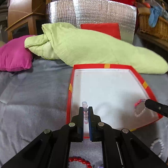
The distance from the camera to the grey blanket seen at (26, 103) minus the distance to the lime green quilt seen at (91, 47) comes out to -0.09 m.
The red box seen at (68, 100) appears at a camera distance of 0.20 m.
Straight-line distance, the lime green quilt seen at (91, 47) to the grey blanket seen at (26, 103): 0.32 m.
